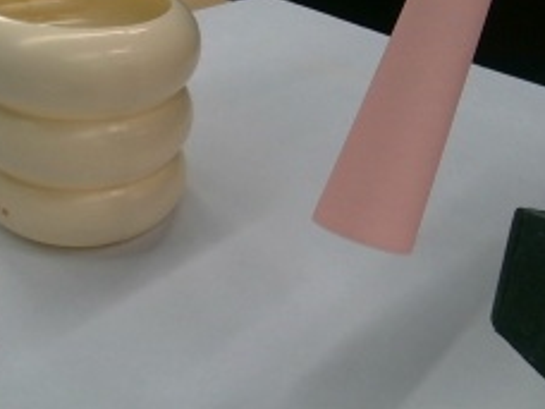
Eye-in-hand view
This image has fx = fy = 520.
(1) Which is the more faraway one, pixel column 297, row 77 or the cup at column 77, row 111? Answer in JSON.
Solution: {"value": "pixel column 297, row 77"}
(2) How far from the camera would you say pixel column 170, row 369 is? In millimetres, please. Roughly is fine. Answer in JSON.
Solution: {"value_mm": 185}
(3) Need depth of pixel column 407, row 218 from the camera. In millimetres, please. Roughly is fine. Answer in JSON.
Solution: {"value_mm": 159}
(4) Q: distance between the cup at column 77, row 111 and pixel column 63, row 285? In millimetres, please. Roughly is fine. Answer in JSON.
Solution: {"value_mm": 74}
